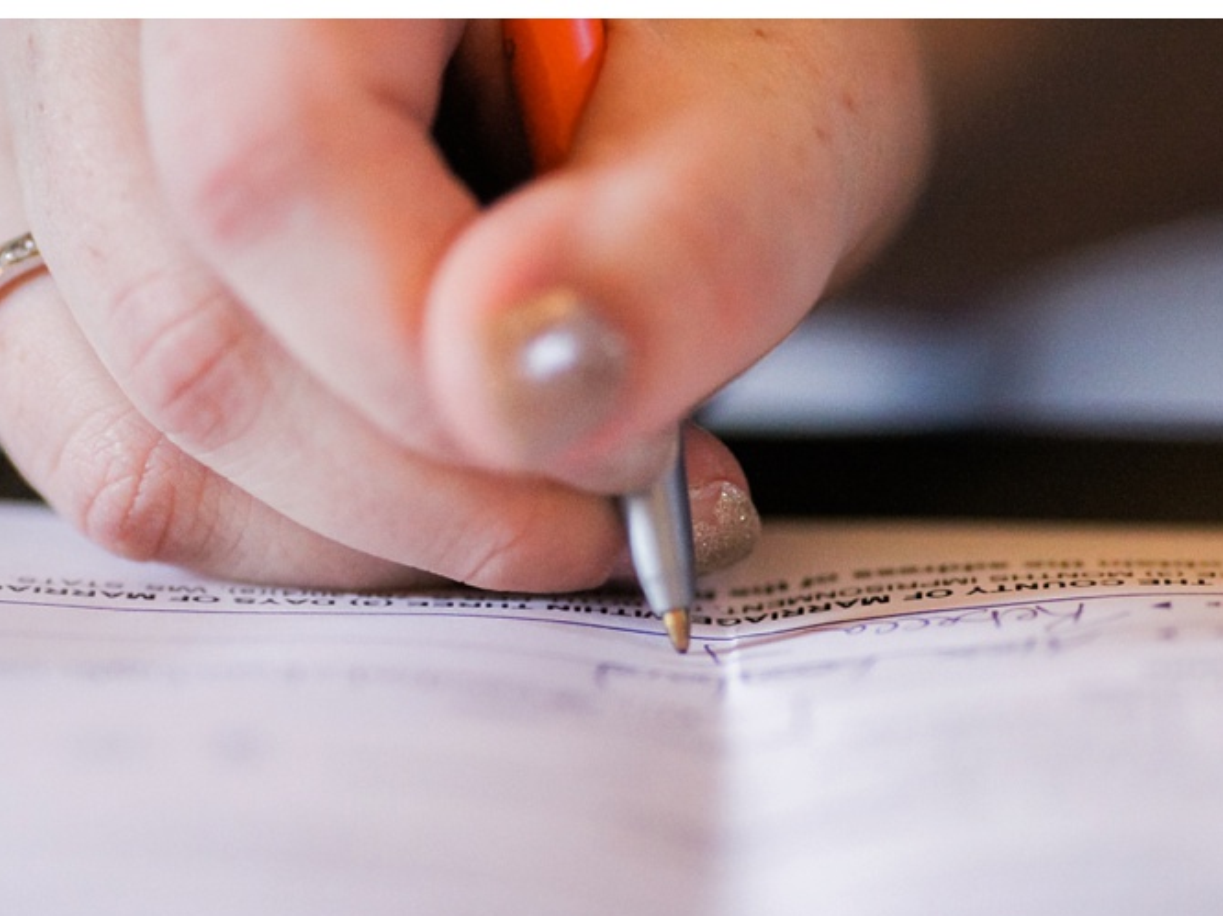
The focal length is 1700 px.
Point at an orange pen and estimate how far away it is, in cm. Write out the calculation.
Location: (551, 140)
Edges: (540, 19), (684, 647)
Span in the image = √((684 - 540)² + (647 - 19)²) = 644 px
Physical span ≈ 5.5 cm
Distance from the camera = focal length × physical span / span in the image = 1700 × 5.5 / 644 = 14.5 cm
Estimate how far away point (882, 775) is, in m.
0.134
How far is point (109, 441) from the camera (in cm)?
16.8
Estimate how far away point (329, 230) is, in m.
0.126
